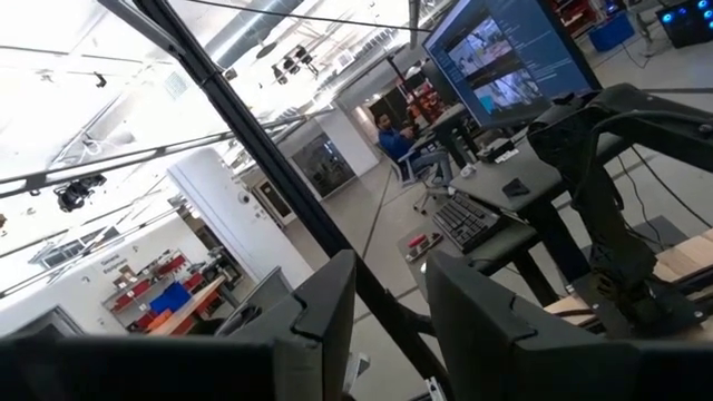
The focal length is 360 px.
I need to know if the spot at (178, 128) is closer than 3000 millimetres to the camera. no
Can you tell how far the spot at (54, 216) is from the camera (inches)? 170.9 inches
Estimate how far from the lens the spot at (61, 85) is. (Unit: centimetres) 301.8 centimetres
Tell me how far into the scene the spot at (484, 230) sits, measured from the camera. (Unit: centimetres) 108.0 centimetres
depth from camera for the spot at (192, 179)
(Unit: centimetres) 416.7 centimetres
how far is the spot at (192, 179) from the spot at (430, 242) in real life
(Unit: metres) 3.607 metres
